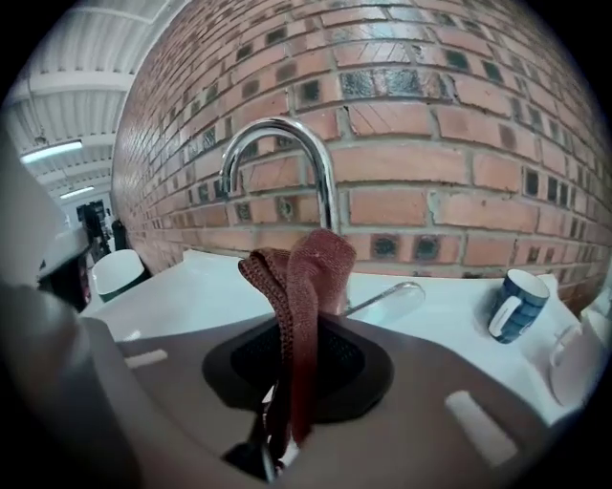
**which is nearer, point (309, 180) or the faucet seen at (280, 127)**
The faucet seen at (280, 127)

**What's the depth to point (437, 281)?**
180 millimeters

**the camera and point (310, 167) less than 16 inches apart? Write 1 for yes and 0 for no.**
1

